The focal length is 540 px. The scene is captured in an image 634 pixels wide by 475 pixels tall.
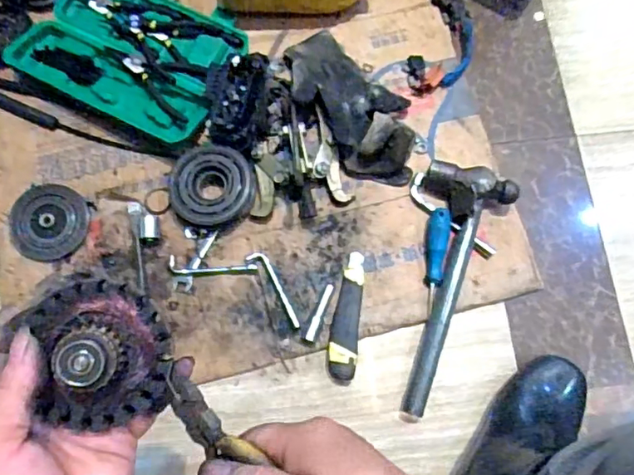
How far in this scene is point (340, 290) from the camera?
713 mm

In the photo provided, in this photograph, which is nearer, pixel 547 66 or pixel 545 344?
pixel 545 344

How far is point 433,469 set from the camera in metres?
0.69

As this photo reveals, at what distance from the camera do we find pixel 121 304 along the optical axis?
11.37 inches

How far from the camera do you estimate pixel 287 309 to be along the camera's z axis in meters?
0.71

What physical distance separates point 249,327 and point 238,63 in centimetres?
34.7

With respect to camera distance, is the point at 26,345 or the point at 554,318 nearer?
the point at 26,345

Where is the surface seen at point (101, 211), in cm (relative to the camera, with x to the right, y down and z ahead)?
(-29.9, -3.6, 75.2)

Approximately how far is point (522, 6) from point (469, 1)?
83 millimetres

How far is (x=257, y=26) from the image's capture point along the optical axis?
80.8 cm

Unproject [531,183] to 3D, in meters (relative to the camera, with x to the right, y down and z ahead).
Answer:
(0.303, -0.076, 0.766)

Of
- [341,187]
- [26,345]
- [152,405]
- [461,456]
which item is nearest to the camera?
[26,345]

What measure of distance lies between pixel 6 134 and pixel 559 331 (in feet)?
2.67

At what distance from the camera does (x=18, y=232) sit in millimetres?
738

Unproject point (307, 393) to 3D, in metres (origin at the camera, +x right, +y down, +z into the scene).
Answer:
(-0.012, 0.201, 0.700)

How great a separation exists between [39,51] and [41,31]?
0.154 ft

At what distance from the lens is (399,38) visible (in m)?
0.82

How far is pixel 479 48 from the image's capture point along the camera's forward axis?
2.721 ft

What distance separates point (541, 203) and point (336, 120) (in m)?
0.31

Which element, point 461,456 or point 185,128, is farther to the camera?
point 185,128

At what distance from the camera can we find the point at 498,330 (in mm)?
721

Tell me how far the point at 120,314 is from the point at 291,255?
0.45m

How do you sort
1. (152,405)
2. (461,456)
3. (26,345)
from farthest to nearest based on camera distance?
1. (461,456)
2. (152,405)
3. (26,345)
